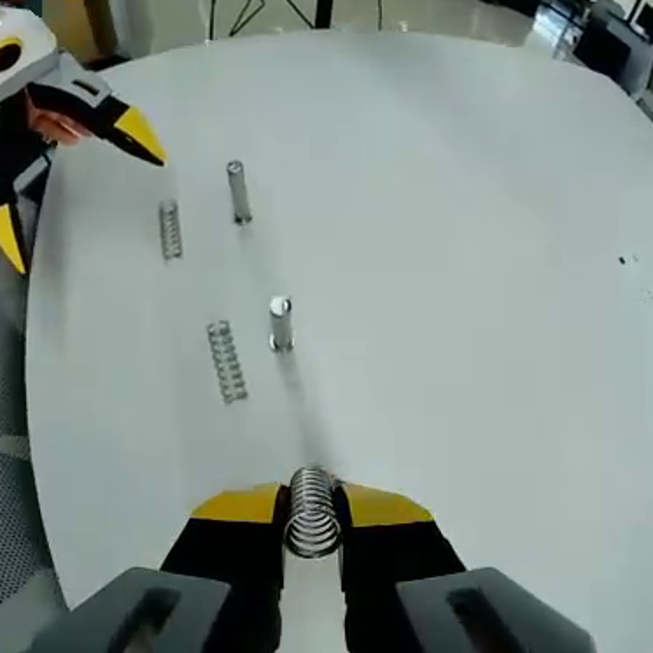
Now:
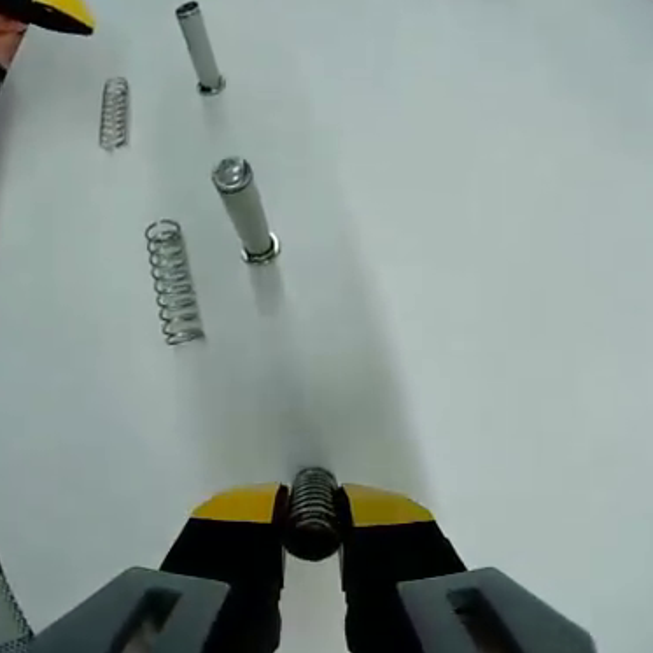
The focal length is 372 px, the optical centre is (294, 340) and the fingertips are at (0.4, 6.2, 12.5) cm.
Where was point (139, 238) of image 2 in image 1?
[197, 332]
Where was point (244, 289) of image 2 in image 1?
[273, 367]
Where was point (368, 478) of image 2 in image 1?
[367, 483]
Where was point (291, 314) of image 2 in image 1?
[306, 384]
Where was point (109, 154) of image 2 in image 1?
[166, 262]
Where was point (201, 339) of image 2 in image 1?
[244, 399]
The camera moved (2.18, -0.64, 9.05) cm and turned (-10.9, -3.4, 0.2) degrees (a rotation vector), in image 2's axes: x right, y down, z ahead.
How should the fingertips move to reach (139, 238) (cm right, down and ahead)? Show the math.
Same point in image 1: (197, 332)
Lens distortion: too large to triangulate
Depth by eye ≈ 16.2 cm
Right of the camera ≈ -7.4 cm
Down from the camera ≈ -4.9 cm
From the fingertips = (right, down, depth) − fingertips = (-7.4, -4.9, 16.2) − (0.4, 6.2, 12.5) = (-7.8, -11.1, 3.7) cm
Is that point where the fingertips would close? no
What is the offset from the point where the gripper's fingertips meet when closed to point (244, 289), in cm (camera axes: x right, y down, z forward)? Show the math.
Same point in image 1: (273, 367)
Lens distortion: small
Without the rotation = (273, 367) rotated by (10.9, 3.4, -0.2) degrees = (295, 296)
Parallax in x = 295 − 244 = 51 px
Pixels from centre = 295 − 294 = 1 px
Depth = (focal length × move right − pixels from centre × move ahead) ÷ parallax = (372 × 2.18 − 1 × 9.05) ÷ 51 = (810.96 − 9.05) ÷ 51 = 801.91 ÷ 51 = 15.7 cm
Right of the camera = (x − centre x) × depth ÷ focal length = (244 − 294) × 15.7 ÷ 372 = -2.1 cm
Down from the camera = (y − centre y) × depth ÷ focal length = (289 − 340) × 15.7 ÷ 372 = -2.2 cm
From the fingertips = (right, down, depth) − fingertips = (-2.1, -2.2, 15.7) − (0.4, 6.2, 12.5) = (-2.5, -8.4, 3.2) cm
Is that point where the fingertips would close? no
